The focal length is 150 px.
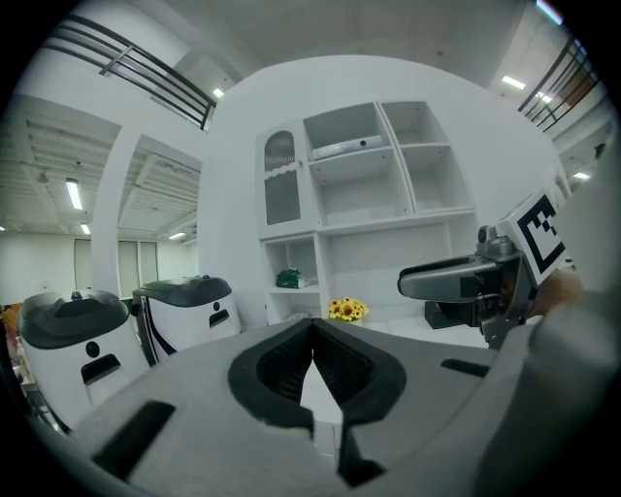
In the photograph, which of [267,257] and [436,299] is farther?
[267,257]

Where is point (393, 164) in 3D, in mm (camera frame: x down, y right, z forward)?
(-381, 378, 566)

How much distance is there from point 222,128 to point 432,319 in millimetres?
2457

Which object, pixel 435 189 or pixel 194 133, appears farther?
pixel 194 133

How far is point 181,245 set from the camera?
4.584 metres

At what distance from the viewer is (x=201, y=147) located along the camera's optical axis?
1.309m

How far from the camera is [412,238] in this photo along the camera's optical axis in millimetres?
693

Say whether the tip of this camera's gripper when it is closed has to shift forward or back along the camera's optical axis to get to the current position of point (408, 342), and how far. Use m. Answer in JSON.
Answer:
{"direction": "back", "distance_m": 0.052}

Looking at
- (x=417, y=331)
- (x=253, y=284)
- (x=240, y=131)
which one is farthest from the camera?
(x=240, y=131)

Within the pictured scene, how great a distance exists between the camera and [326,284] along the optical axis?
65.1cm

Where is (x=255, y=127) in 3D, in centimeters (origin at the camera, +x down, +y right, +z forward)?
(-109.5, -50.2, 106.9)

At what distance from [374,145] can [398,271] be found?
2.090 feet

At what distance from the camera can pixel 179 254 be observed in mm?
4452

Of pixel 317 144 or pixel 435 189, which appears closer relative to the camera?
pixel 435 189

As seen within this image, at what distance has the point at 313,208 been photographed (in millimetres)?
623

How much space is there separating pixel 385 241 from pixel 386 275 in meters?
0.185

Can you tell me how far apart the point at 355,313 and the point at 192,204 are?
378.6cm

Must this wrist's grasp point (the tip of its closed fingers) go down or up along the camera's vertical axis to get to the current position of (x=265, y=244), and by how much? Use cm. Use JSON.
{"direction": "up", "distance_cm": 7.0}

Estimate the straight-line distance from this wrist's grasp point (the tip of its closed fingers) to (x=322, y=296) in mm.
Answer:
524

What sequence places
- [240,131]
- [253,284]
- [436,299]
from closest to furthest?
[436,299], [253,284], [240,131]

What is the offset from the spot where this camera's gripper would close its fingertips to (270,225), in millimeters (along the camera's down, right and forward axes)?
(-157, -199, 564)

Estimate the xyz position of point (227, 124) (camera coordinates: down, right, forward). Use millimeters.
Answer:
(-1407, -951, 1247)

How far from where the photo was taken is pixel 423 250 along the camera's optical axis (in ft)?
2.206

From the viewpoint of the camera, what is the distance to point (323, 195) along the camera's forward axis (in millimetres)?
861

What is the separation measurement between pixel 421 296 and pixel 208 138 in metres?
2.377

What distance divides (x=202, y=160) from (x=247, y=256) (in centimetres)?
139.1

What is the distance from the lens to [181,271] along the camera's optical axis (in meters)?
4.444
